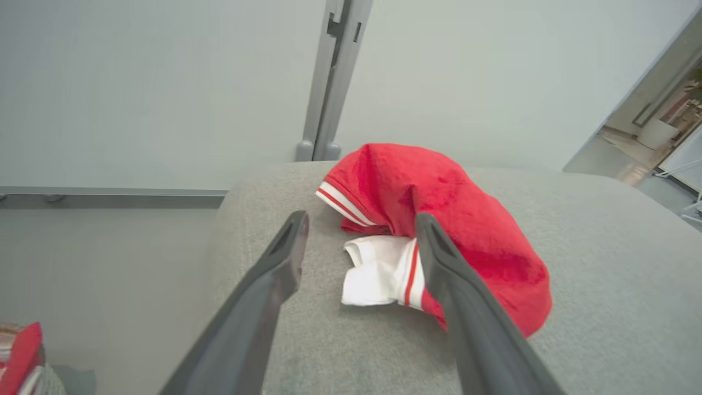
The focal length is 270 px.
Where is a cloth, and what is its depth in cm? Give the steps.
Location: (393, 180)
Edge pixels: (340, 161), (548, 282)
Size in pixels = √((548 - 340)² + (282 - 161)²) = 241 px
Physical size ≈ 19.0 cm
Distance from the camera = focal length × physical size / size in pixels = 270 × 19.0 / 241 = 21.3 cm
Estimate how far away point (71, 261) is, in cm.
49.5
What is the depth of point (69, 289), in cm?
46.0
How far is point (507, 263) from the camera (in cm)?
18.3
